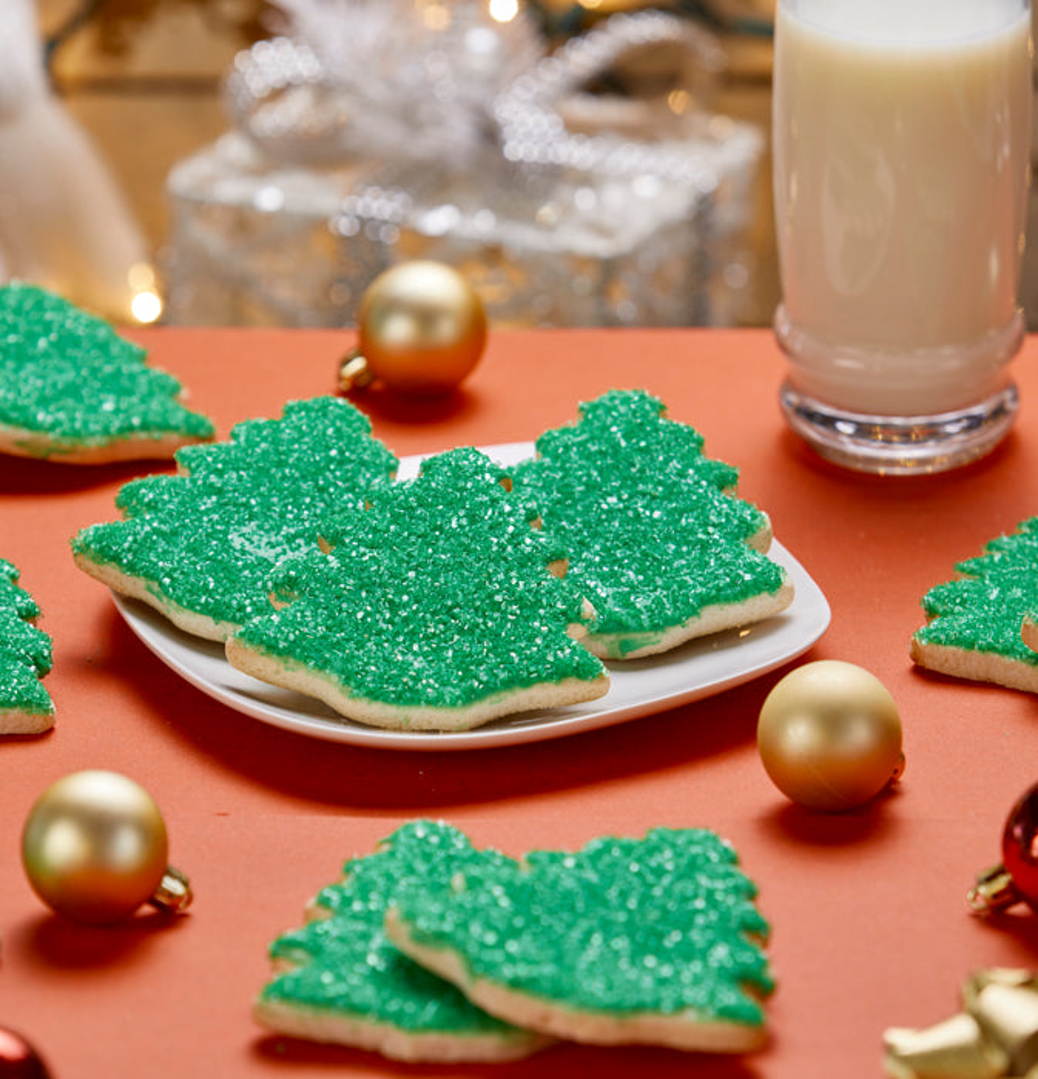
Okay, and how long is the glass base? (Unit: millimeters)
Approximately 60 mm

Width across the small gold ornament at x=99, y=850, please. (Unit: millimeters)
Approximately 30 mm

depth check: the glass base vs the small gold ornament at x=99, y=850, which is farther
The glass base

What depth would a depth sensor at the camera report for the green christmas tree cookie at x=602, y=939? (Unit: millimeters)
Approximately 483 mm

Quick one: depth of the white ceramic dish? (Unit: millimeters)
Approximately 556 mm

